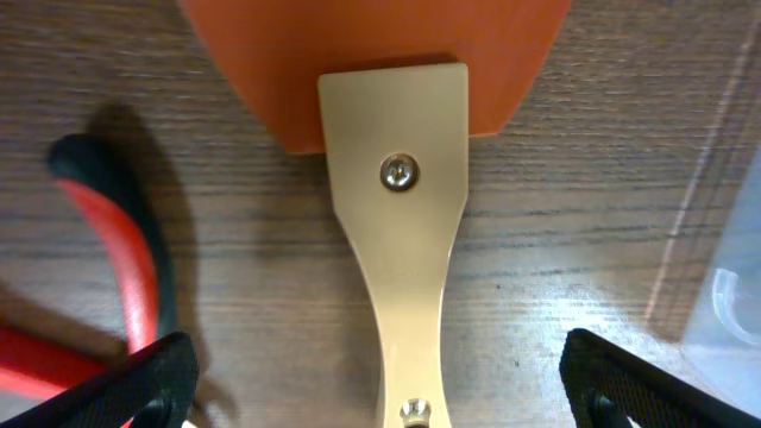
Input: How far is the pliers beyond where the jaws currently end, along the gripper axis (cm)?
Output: 1.0 cm.
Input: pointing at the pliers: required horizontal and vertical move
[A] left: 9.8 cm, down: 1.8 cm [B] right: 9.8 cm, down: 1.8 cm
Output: A
